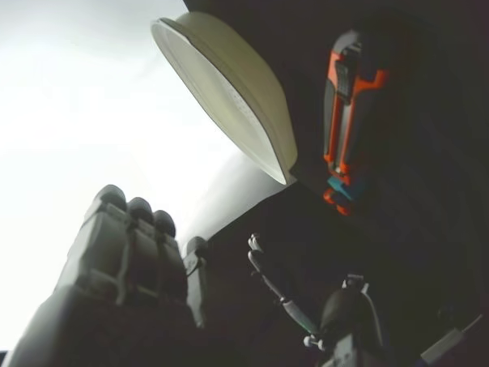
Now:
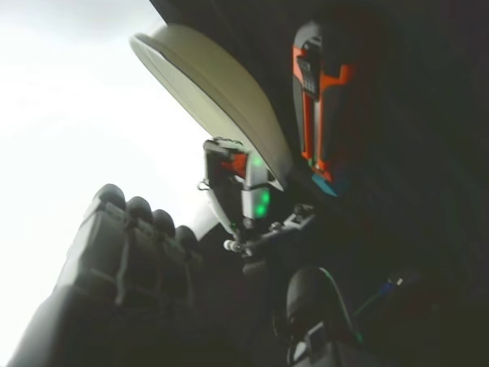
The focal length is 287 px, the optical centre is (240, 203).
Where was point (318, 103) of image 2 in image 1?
[349, 106]
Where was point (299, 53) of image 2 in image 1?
[338, 57]
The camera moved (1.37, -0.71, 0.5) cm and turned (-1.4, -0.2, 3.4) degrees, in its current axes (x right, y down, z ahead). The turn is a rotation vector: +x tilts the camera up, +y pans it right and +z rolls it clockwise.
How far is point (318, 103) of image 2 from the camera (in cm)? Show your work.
Match in image 1: (349, 106)
Lens distortion: small
Corrected for the turn = (349, 106) rotated by (1.4, 0.2, -3.4) degrees = (345, 92)
Shift in x = 345 - 318 = 27 px
Pixels from centre = 345 - 240 = 105 px
Depth = (focal length * move right - pixels from centre * move ahead) / shift = (287 * 1.37 - 105 * 0.5) / 27 = (393.19 - 52.5) / 27 = 340.69 / 27 = 12.6 cm
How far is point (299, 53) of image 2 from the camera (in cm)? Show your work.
Match in image 1: (338, 57)
Lens distortion: too large to triangulate
Depth by eye: about 10.5 cm
